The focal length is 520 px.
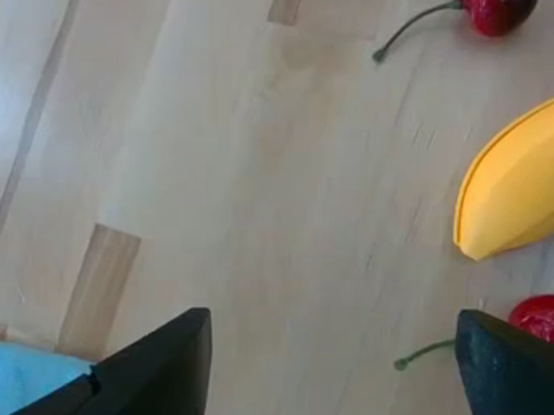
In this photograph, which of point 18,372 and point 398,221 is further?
point 18,372

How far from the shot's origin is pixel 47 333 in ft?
0.693

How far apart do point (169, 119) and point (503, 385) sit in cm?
16.4

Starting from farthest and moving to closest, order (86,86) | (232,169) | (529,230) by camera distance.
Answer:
(86,86) → (232,169) → (529,230)

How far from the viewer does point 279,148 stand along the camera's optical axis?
0.645 feet

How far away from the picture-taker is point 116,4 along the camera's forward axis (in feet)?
0.751

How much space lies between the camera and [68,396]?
6.7 centimetres

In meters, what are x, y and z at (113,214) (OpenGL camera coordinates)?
(-0.066, -0.003, -0.212)

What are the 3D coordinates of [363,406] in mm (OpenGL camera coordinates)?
(29, -68, -172)

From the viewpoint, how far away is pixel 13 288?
0.219 meters

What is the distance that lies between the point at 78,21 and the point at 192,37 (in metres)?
0.057

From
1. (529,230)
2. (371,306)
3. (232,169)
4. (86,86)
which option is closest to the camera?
(529,230)

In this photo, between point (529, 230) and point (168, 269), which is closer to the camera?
point (529, 230)

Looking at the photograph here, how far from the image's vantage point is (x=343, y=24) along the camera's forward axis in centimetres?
19.8

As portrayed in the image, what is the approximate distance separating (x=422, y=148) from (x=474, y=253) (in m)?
0.043

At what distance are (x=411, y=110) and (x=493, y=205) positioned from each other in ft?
0.168

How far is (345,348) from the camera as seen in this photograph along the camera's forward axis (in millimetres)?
177

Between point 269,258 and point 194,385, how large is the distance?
0.101m

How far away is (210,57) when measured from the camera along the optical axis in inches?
8.32

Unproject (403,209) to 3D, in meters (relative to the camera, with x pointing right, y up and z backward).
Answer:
(0.044, -0.001, -0.180)

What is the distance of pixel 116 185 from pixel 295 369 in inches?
4.03

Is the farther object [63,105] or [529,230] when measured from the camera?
[63,105]

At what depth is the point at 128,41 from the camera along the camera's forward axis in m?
0.224
